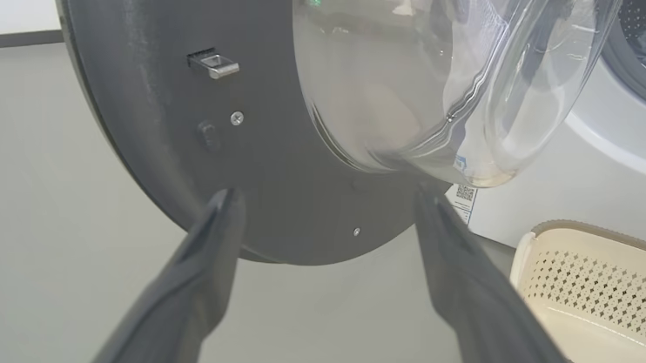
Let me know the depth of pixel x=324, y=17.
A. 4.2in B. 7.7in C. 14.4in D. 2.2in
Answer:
B. 7.7in
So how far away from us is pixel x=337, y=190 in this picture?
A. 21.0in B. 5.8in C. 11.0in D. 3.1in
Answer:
C. 11.0in
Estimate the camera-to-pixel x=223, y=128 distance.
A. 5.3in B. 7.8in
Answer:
B. 7.8in
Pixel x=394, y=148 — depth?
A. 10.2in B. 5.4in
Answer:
A. 10.2in
